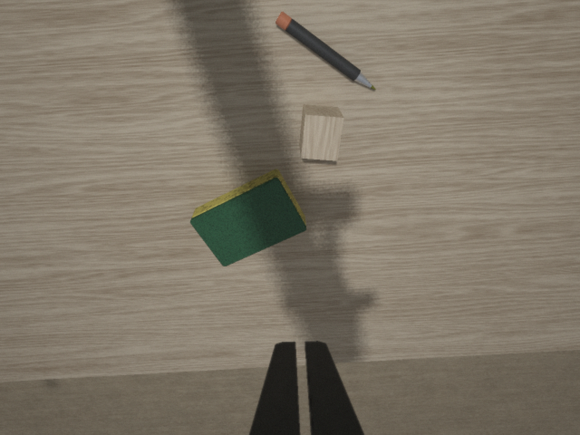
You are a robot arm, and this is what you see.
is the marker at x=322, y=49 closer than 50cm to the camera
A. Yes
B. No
A.
